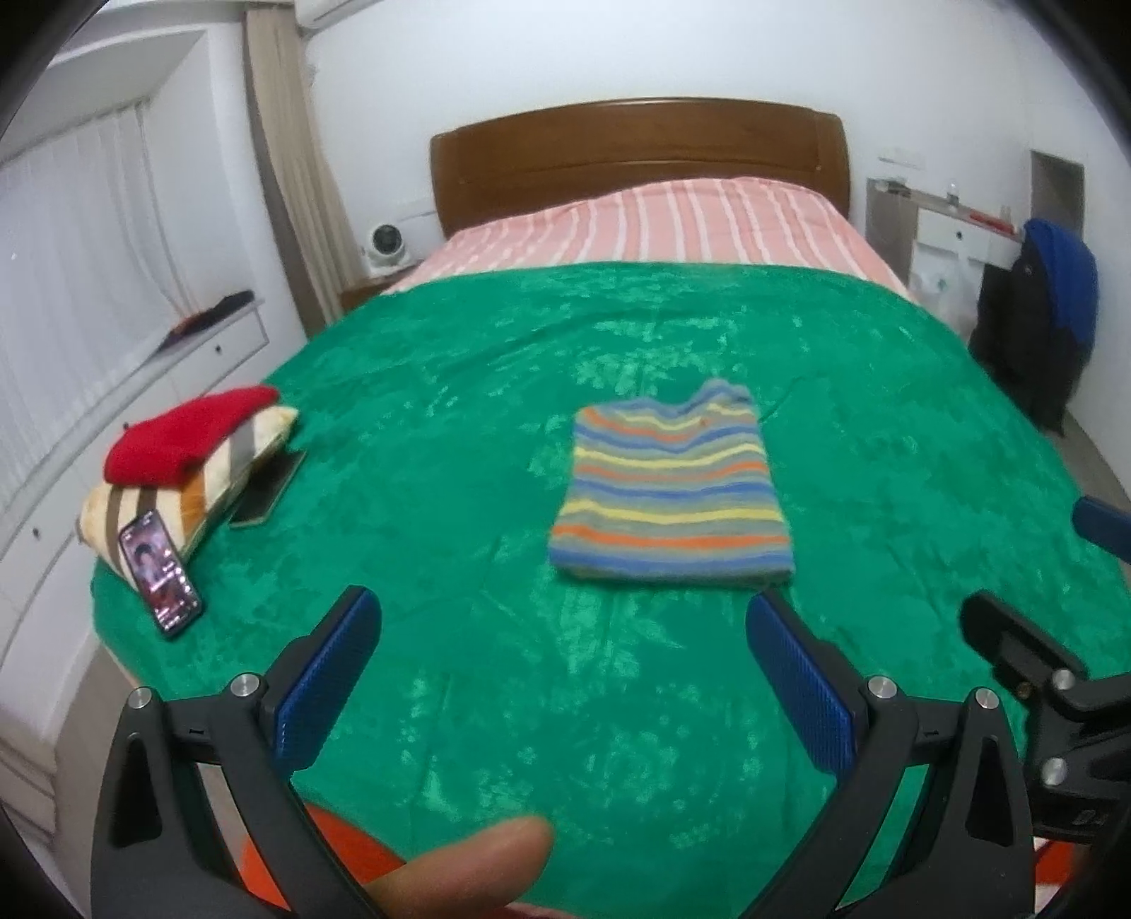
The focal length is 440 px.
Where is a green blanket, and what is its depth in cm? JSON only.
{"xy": [453, 396], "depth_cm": 61.1}
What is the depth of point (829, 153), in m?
1.211
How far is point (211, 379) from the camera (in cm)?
148.4
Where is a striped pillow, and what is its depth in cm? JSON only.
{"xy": [206, 488], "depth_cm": 44.9}
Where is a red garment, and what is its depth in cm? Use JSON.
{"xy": [184, 435], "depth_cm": 46.3}
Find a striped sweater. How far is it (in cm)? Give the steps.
Position in the image: (672, 495)
Edge pixels: (570, 480), (772, 482)
Size in pixels = √((772 − 570)² + (482 − 480)²) = 202 px
Actual size ≈ 18.8 cm
Distance = focal length × actual size ÷ size in pixels = 440 × 18.8 ÷ 202 = 41.0 cm
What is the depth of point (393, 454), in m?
0.524
